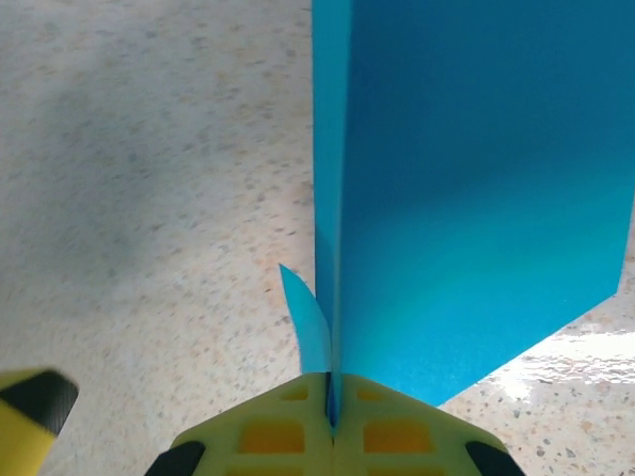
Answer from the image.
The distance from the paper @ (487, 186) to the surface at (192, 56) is 14 cm.
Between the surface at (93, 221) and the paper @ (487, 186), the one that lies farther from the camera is the surface at (93, 221).
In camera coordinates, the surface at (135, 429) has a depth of 32 cm.
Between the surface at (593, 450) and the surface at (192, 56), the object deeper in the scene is the surface at (192, 56).
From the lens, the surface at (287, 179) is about 17 cm away.
